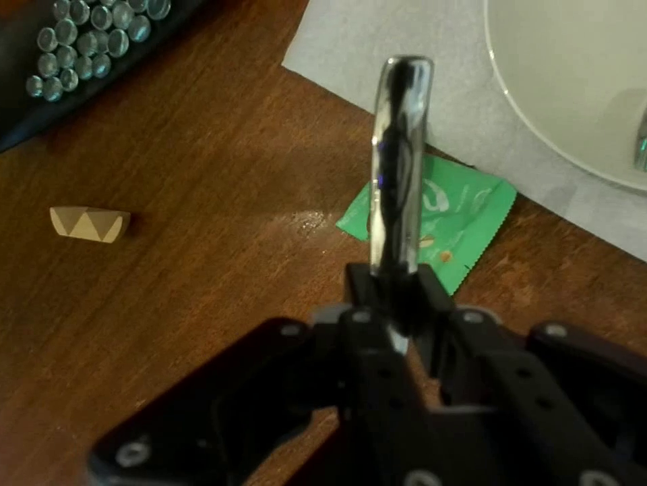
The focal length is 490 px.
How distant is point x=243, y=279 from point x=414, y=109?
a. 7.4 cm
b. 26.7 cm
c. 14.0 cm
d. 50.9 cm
b
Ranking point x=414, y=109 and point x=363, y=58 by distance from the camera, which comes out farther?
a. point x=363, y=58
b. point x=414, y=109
a
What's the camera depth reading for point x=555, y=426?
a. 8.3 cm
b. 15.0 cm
a
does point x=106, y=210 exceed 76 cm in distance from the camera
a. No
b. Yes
a
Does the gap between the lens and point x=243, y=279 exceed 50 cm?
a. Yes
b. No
b
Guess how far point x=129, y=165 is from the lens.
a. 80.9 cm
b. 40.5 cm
b
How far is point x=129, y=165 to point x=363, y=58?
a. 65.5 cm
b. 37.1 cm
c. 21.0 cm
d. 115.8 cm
c
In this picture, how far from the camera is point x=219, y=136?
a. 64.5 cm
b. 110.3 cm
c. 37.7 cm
c
